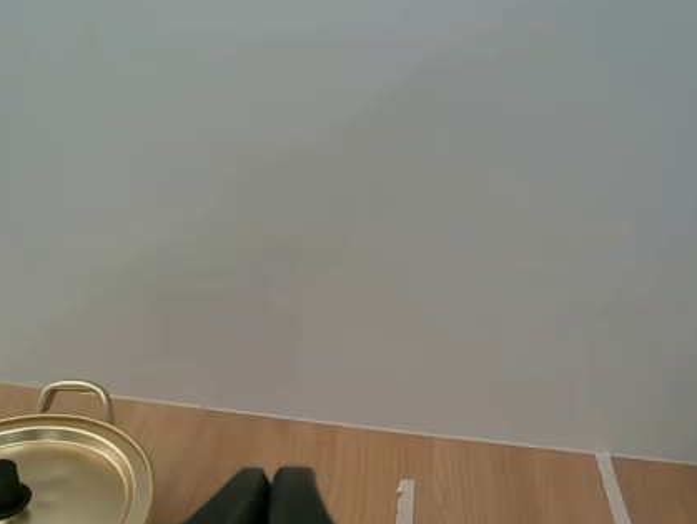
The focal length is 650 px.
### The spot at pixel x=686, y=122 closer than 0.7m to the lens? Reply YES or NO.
YES

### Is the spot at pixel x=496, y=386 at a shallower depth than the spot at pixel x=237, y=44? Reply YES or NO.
NO

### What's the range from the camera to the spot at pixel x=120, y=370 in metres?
0.566

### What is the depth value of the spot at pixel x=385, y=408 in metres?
0.545

